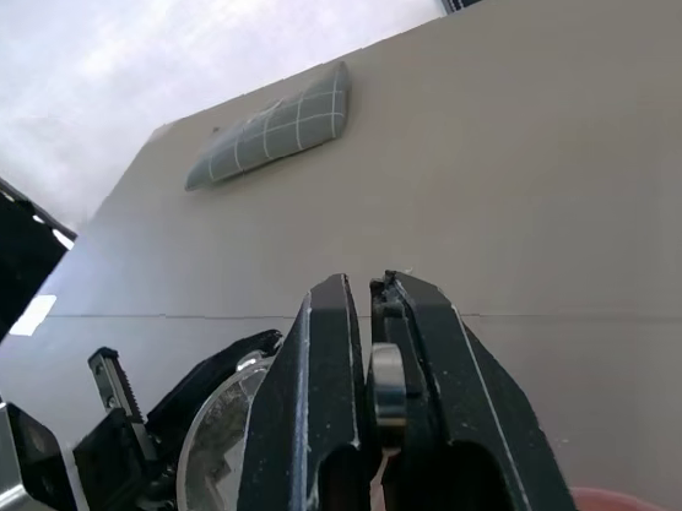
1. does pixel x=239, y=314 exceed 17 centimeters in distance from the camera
Yes
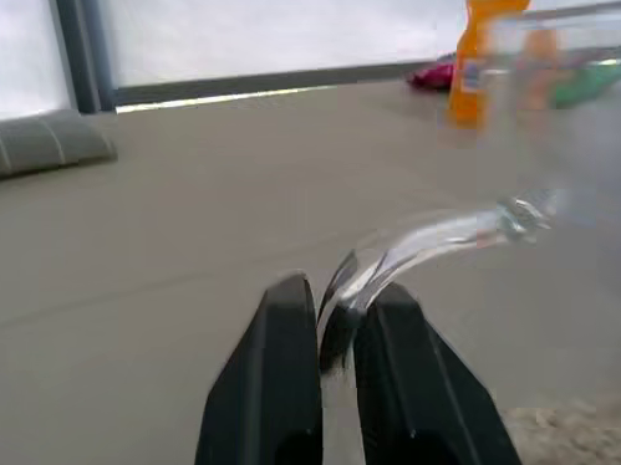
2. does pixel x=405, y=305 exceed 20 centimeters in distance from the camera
No
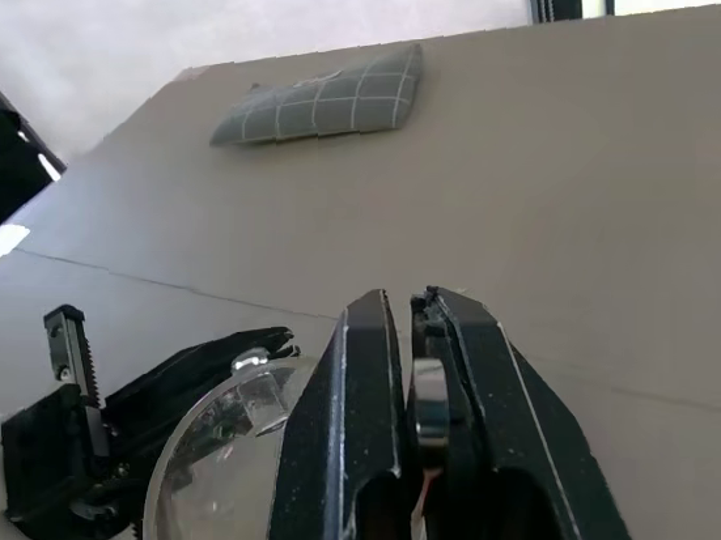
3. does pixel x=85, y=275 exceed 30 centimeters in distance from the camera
Yes
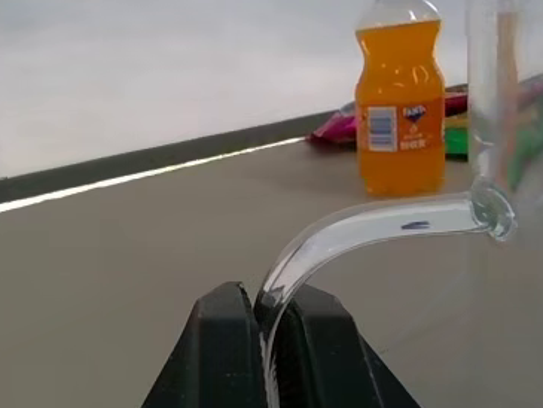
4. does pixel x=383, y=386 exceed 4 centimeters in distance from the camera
Yes
